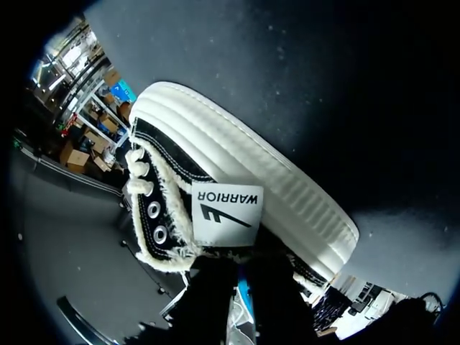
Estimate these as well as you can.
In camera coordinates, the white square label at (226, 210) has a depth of 8 centimetres.
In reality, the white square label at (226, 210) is 4 centimetres wide.
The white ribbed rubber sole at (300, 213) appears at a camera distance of 7 centimetres.
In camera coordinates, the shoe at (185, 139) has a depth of 8 centimetres.
